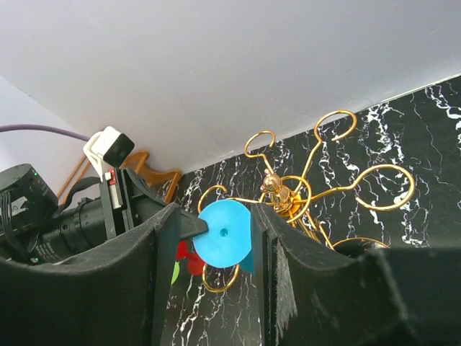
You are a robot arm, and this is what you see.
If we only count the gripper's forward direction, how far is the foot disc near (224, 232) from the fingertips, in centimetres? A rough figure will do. 7 centimetres
